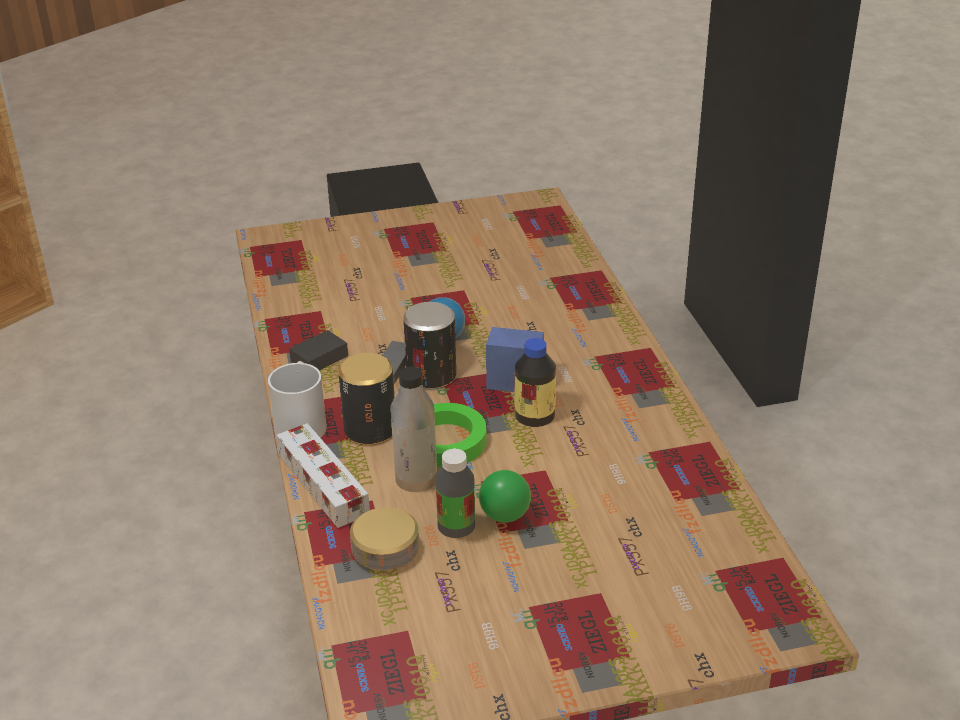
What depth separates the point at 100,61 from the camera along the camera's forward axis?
484.6 centimetres

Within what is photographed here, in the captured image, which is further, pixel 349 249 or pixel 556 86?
pixel 556 86

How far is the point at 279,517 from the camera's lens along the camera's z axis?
2.750 meters

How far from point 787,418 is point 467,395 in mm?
1348

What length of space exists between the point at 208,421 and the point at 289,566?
1.791ft

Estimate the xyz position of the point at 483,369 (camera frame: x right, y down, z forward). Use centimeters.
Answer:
(0.5, 1.4, 192.9)

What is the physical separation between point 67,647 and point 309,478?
3.401ft

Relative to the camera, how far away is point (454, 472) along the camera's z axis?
1.582 metres

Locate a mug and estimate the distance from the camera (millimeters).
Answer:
[297, 398], 1742 millimeters

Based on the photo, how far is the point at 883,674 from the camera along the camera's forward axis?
237.4 centimetres

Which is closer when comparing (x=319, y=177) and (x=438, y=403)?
(x=438, y=403)

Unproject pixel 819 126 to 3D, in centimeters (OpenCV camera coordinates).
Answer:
(69.4, -47.8, 263.6)

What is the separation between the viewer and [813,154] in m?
2.671

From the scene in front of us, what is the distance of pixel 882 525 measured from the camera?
2.702 metres

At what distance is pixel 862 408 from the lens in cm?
303.1

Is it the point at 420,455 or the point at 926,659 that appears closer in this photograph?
the point at 420,455

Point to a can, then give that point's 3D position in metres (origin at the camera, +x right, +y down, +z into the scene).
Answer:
[431, 342], at (-0.069, -0.025, 1.838)

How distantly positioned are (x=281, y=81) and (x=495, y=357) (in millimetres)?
3078

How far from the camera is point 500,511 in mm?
1616
